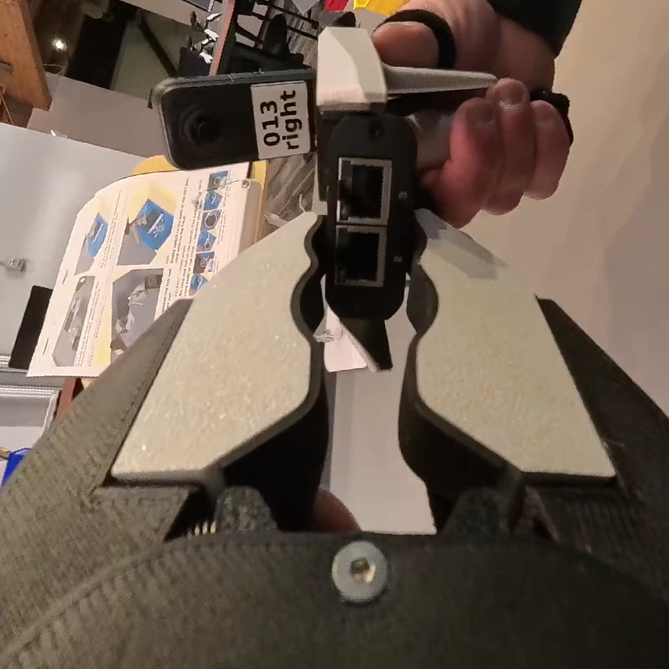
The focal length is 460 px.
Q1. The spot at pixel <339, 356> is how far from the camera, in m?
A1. 0.659 m

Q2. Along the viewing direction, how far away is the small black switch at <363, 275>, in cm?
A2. 11.3 cm

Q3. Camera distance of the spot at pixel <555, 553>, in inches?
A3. 2.1 in

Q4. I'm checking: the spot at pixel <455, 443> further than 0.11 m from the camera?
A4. no

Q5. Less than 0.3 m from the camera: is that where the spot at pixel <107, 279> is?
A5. no

